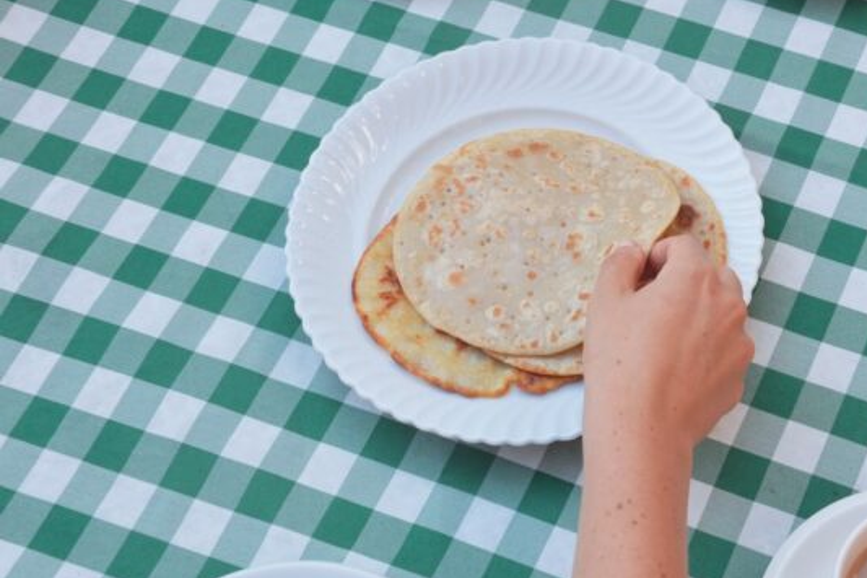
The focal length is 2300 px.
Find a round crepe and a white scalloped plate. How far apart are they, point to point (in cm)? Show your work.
Round crepe: at (522, 233), depth ≈ 121.4 cm
White scalloped plate: at (446, 124), depth ≈ 128.3 cm
Gap in the image plane ≈ 7.6 cm
Depth gap = 128.3 - 121.4 = 6.9 cm
Straight-line distance = sqrt(gap in the image plane^2 + depth gap^2) = sqrt(7.6^2 + 6.9^2) = 10.3 cm
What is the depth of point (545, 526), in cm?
117.6
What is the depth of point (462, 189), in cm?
123.3
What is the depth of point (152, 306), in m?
1.255
